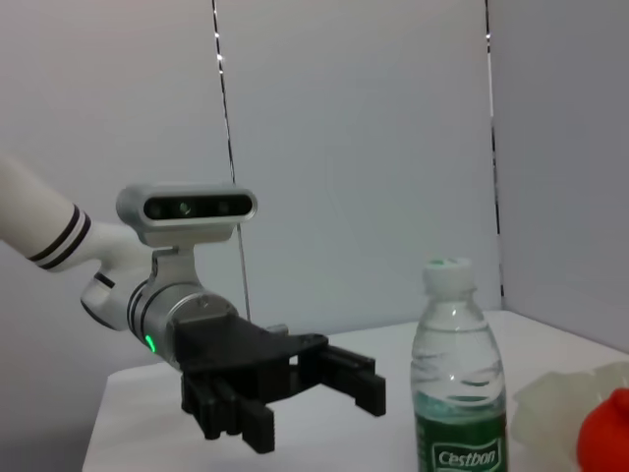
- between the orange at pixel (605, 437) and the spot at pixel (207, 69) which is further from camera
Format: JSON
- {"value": "spot at pixel (207, 69)"}
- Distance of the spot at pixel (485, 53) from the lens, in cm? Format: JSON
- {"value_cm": 93.9}
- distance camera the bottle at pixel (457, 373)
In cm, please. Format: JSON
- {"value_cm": 37.7}
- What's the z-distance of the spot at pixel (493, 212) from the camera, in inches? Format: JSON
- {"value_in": 38.0}
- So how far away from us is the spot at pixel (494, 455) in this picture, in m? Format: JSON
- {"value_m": 0.375}
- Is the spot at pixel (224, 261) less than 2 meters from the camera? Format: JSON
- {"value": true}
